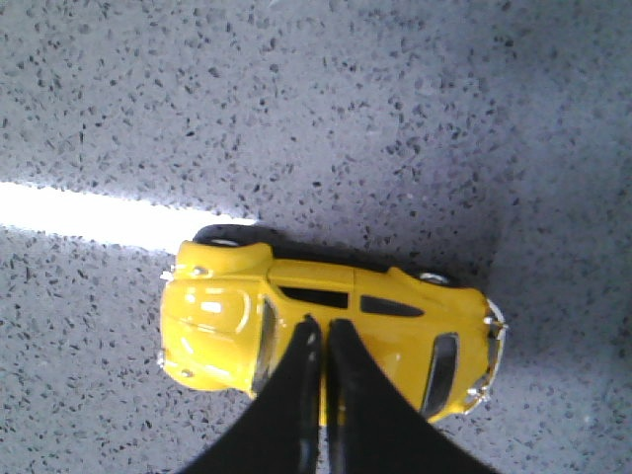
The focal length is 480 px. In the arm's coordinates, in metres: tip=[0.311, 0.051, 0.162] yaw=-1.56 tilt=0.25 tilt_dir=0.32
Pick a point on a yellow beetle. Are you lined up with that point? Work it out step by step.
Yellow beetle: at (235, 300)
Going straight down, the gripper lands at: (332, 297)
Gap right in the picture ~ -0.027 m
Gap up in the picture ~ 0.008 m
Picture right, in the arm's axes = (cos(yaw), sin(yaw)) = (cos(-1.56), sin(-1.56)) = (0.011, -1.000)
Picture up, in the arm's axes = (-sin(yaw), cos(yaw)) = (1.000, 0.011)
Move = gap right * picture right + gap up * picture up = -0.027 * (0.011, -1.000) + 0.008 * (1.000, 0.011) = (0.008, 0.027) m
Goal = tip + move = (0.311, 0.051) + (0.008, 0.027) = (0.319, 0.078) m
Distance to move = sqrt(0.008**2 + 0.027**2) = 0.028 m
Lined up (within 0.02 m)? 0.028 >= 0.02, so no
